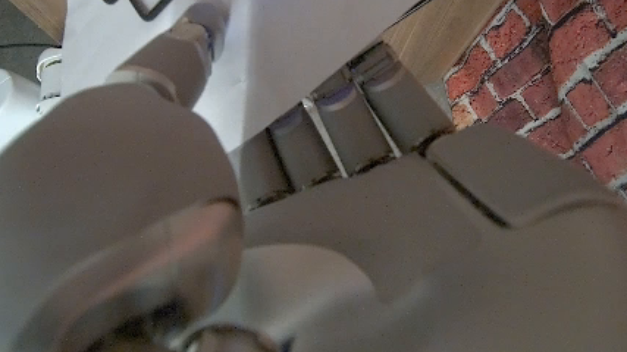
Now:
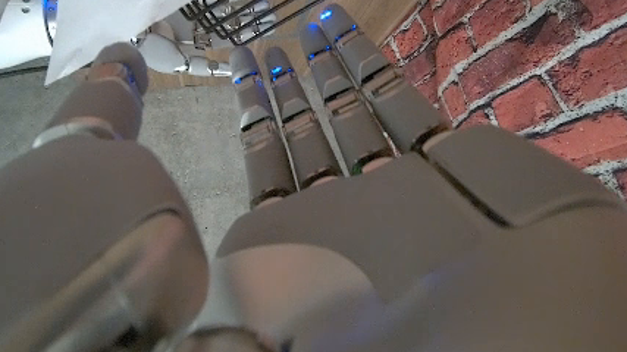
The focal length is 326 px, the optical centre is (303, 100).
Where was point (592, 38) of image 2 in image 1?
out of view
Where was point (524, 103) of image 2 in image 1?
out of view
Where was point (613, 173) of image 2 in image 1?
out of view
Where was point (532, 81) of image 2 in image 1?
out of view
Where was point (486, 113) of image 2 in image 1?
out of view
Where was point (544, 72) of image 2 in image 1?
out of view
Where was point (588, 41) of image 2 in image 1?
out of view
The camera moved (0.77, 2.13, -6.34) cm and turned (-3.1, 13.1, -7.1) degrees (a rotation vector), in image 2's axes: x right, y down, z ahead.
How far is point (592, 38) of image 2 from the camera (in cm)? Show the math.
Same point in image 1: out of view, so can't triangulate
Depth: about 41.0 cm
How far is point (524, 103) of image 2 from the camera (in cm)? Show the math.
Same point in image 1: out of view, so can't triangulate
Depth: about 49.5 cm
